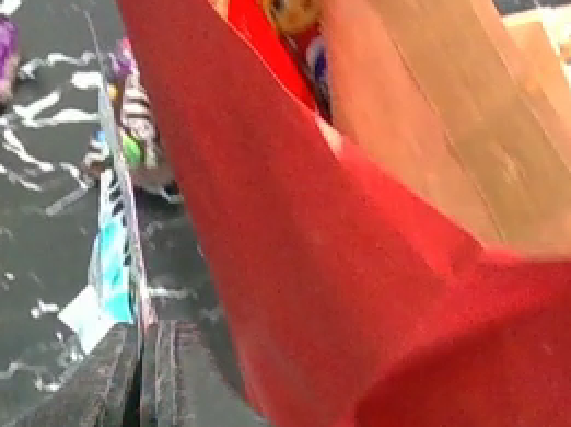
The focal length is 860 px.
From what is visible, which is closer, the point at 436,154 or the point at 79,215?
the point at 436,154

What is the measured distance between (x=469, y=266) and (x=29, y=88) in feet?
1.293

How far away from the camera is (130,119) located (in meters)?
0.532

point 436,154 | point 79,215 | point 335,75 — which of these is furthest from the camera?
point 79,215

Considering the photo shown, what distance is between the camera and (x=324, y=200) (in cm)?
28.3

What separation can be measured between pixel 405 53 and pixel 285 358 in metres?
0.131

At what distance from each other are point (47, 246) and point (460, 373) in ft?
0.977

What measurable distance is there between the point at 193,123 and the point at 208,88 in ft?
0.088

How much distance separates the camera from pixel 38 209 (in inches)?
21.01

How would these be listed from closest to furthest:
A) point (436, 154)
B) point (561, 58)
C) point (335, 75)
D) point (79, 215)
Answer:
1. point (436, 154)
2. point (335, 75)
3. point (561, 58)
4. point (79, 215)

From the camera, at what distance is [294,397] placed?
37.2 cm

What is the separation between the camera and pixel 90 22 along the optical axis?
1.934ft

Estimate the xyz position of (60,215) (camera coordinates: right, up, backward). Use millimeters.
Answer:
(-142, -1, -532)

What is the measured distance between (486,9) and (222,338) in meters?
0.271

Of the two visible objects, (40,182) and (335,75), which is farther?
(40,182)

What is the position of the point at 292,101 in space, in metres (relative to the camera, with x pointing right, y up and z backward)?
(0.001, 0.035, -0.271)

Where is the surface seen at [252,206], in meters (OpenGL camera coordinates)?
(-0.013, 0.002, -0.321)

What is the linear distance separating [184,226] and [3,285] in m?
0.117

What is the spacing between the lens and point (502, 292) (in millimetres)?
273

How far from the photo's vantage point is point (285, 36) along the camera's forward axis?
445mm

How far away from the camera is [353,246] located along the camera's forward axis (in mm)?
286

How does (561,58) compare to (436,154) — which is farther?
(561,58)

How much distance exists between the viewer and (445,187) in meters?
0.334
